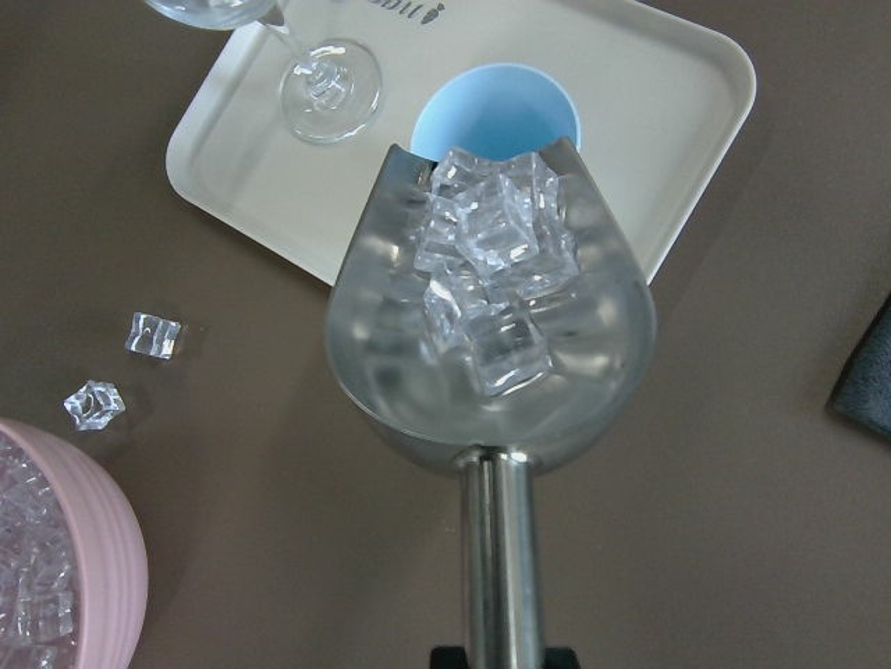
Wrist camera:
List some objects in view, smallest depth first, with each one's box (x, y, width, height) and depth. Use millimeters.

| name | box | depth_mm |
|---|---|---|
| clear ice cube | [465, 307, 85, 89] | 148 |
| clear ice cube | [423, 265, 82, 86] | 156 |
| clear ice cube | [491, 216, 90, 84] | 156 |
| clear ice cube | [455, 174, 82, 103] | 163 |
| clear ice cube | [413, 197, 51, 75] | 163 |
| clear ice cube | [501, 152, 57, 67] | 170 |
| clear ice cube | [430, 146, 68, 52] | 177 |
| blue cup | [411, 63, 170, 99] | 303 |
| white tray | [167, 0, 589, 284] | 354 |
| clear ice cube | [64, 380, 61, 51] | 396 |
| clear ice cube | [125, 312, 56, 48] | 398 |
| clear glass goblet | [143, 0, 238, 144] | 401 |

